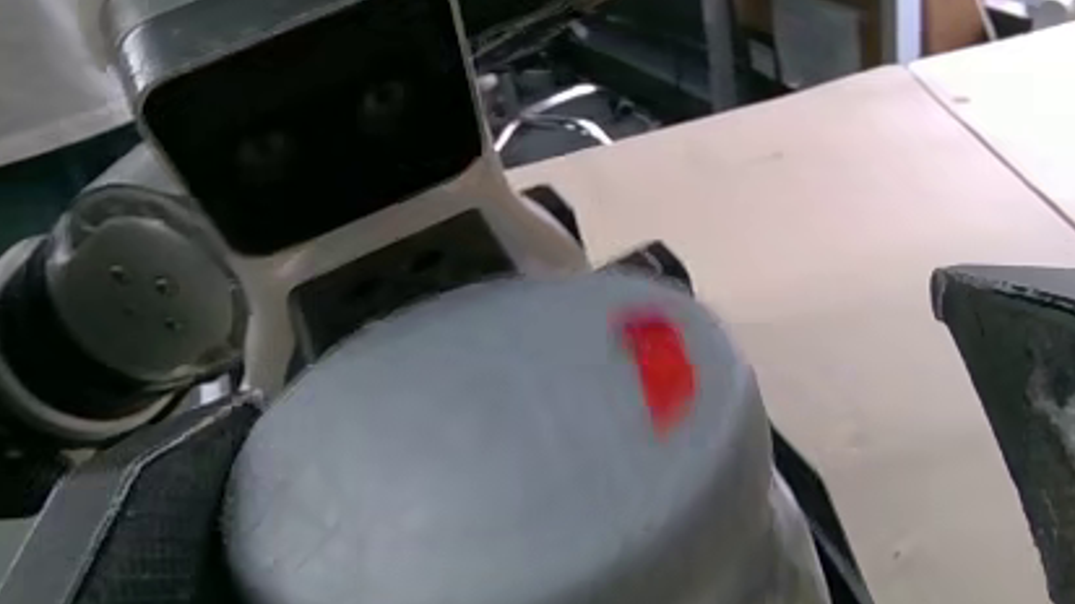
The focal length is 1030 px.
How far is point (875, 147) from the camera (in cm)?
58.7
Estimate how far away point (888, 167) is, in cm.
56.4
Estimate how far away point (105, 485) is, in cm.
7.5
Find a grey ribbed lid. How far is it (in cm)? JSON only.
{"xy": [475, 524], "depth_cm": 8.2}
